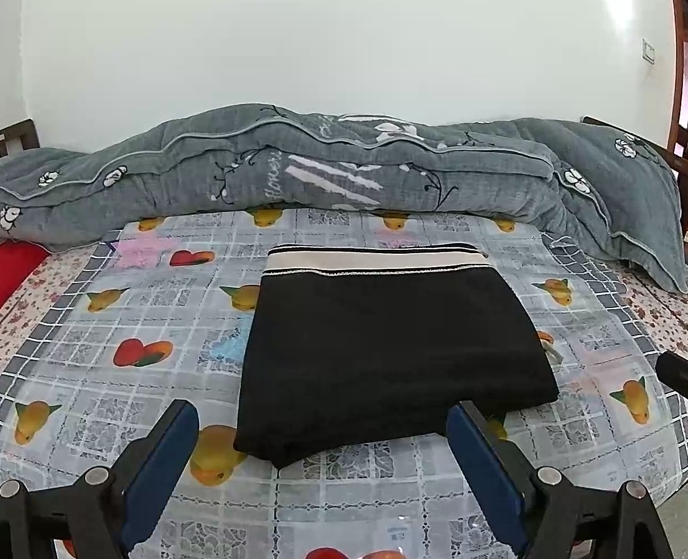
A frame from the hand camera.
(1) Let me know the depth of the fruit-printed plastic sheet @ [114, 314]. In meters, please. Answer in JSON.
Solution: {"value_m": 0.417}
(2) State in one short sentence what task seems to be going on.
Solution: The grippers seem to be folding a piece of cloth.
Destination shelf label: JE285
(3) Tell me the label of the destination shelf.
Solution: Shelf JE285
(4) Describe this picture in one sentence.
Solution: A folded black cloth with a pale stripe lies on a fruit-printed sheet on a bed, with a grey quilt bunched up behind it and two gripper arms in front.
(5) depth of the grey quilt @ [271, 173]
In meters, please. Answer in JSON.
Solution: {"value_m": 0.612}
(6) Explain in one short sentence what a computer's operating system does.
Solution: An operating system manages a computer's hardware and lets other programs run on it.
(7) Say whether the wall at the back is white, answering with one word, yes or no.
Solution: Yes
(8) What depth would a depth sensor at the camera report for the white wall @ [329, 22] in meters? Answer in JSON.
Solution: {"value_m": 0.702}
